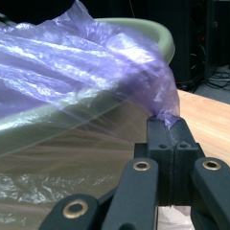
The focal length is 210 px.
Estimate, in the real 3D scene, the distance from the spot at column 209, row 122 to the spot at column 209, row 57. Roughly is fine.
~1.3 meters

Estimate, in the real 3D scene, the distance from the spot at column 229, row 79 to the spot at column 190, row 11. Roughly is fine.
~0.7 meters

Estimate, in the real 3D scene, the distance from the spot at column 176, row 179 to the spot at column 220, row 81. Roughly is fine.
~1.9 meters

Which has more distance from the camera: the spot at column 176, row 179 or the spot at column 229, row 79?
the spot at column 229, row 79

Which one is more distant from the lens: the spot at column 190, row 11 or the spot at column 209, row 122?
the spot at column 190, row 11

What is the distance between the camera and the spot at column 220, row 81? Roughly is fine.
~1.7 meters

Given the spot at column 214, row 87 and the spot at column 209, row 57, return the one closer to the camera.
the spot at column 209, row 57

